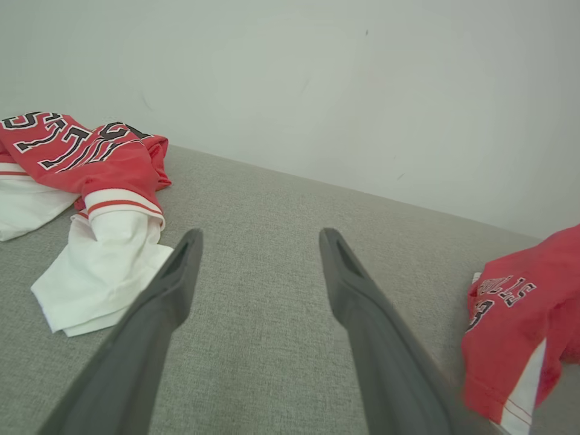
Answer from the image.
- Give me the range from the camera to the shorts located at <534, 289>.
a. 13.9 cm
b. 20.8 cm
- b
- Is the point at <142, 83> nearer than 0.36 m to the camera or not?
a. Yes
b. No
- b
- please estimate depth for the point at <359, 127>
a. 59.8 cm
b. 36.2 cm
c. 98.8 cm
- a
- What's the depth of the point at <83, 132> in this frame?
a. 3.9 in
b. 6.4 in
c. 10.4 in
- c
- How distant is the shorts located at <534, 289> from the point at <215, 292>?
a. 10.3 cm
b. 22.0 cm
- b
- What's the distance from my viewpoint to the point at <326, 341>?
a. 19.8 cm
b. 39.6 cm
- a
